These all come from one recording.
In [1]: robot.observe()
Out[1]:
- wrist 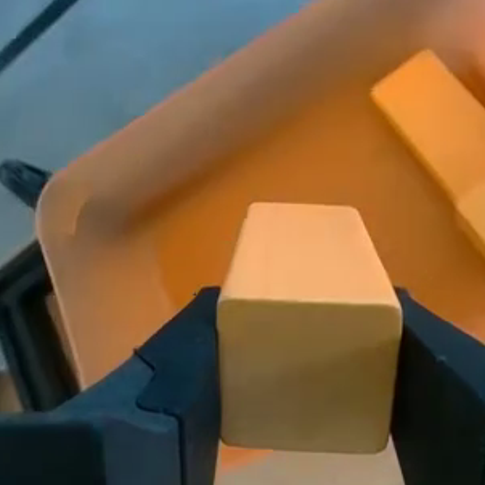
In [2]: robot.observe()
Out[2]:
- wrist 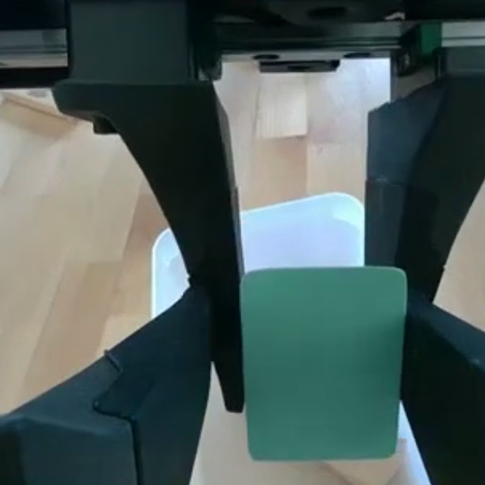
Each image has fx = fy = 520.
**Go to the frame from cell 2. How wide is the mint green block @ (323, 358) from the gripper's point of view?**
roughly 1.2 inches

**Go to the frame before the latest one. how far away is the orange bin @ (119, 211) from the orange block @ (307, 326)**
My estimate is 7.1 inches.

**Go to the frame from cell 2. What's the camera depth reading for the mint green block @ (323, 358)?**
Approximately 4.0 inches.

